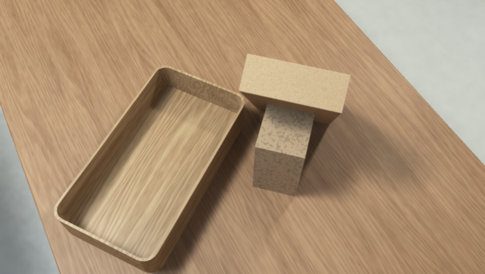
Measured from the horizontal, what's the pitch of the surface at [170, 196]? 0 deg.
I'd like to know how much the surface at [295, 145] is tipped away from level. 0 deg.
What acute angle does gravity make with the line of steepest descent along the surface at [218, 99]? 0 deg.
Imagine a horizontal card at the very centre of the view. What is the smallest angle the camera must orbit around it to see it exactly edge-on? 59 deg.
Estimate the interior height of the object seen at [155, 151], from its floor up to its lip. 5.0 centimetres.
